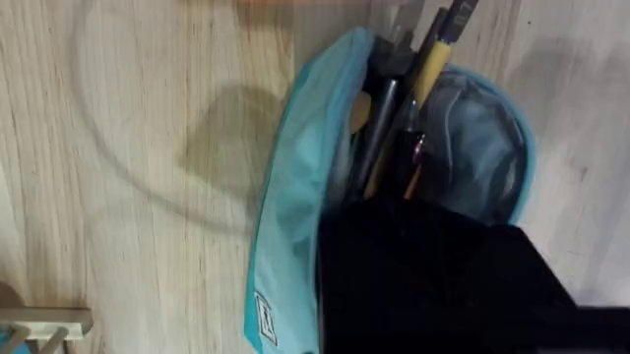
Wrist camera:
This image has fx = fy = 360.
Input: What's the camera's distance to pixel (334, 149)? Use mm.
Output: I'd estimate 170 mm.
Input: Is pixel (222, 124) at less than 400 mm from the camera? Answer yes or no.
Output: yes
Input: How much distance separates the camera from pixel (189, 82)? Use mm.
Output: It's roughly 219 mm from the lens.
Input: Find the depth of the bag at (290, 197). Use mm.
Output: Around 180 mm.
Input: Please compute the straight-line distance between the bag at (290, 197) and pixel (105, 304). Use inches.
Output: About 7.5 in apart.
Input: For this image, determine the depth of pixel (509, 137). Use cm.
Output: It's roughly 18.5 cm from the lens.
